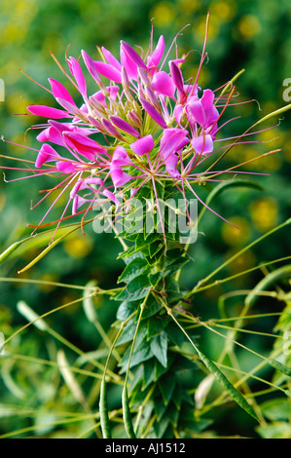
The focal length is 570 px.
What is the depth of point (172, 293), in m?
0.397
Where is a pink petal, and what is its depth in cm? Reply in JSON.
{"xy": [48, 112], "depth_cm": 37.3}
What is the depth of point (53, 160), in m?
0.376
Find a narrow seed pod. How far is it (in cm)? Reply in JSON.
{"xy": [104, 410], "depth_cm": 33.3}
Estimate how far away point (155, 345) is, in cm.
39.6
